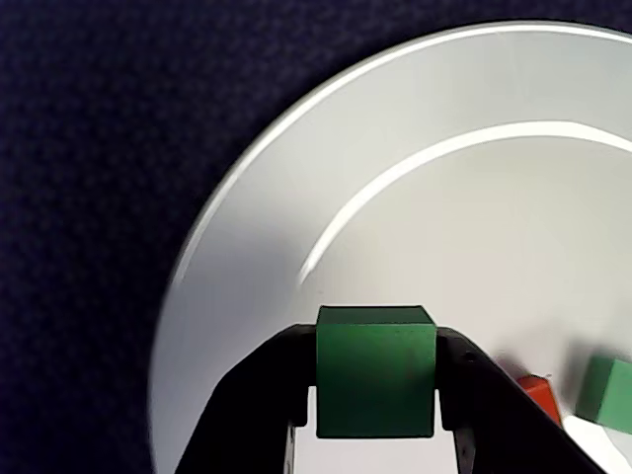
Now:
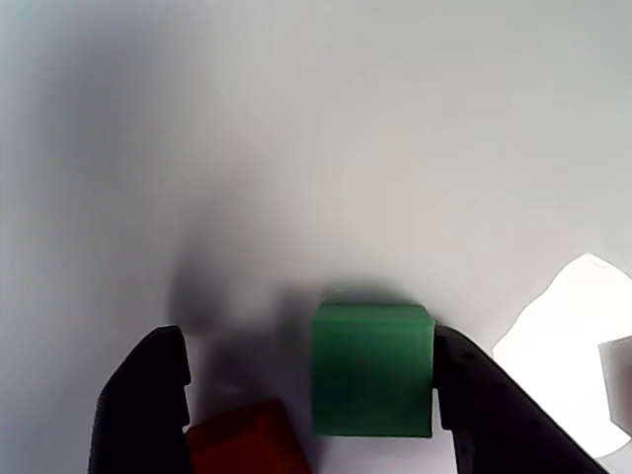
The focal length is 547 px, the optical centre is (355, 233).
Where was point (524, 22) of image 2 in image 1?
out of view
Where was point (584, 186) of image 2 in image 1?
out of view
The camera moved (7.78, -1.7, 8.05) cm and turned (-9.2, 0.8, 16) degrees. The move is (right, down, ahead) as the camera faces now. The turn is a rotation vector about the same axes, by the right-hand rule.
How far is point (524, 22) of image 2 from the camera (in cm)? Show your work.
In image 1: out of view, so can't triangulate
Depth ≈ 11.4 cm
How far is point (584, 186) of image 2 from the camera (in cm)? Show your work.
In image 1: out of view, so can't triangulate
Depth ≈ 11.3 cm
